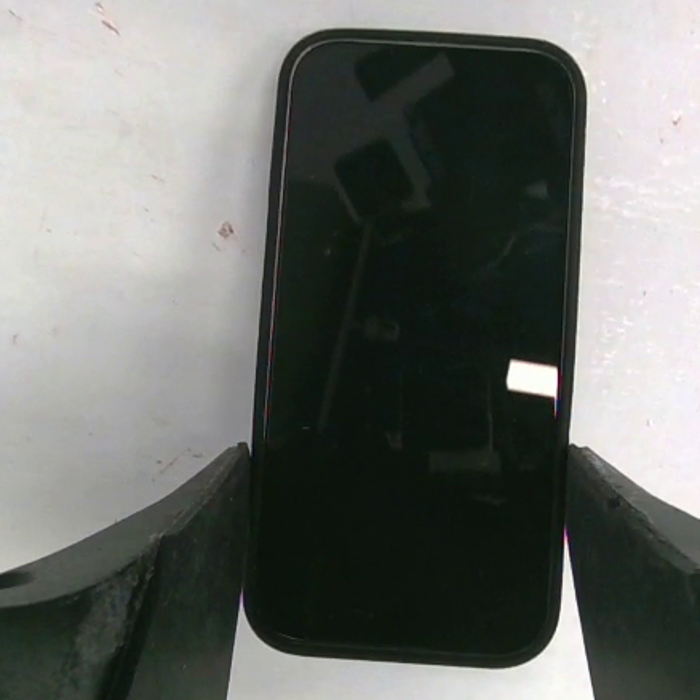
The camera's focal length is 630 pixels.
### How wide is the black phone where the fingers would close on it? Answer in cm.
8.1

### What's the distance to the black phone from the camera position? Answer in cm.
16.0

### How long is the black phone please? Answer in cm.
16.2

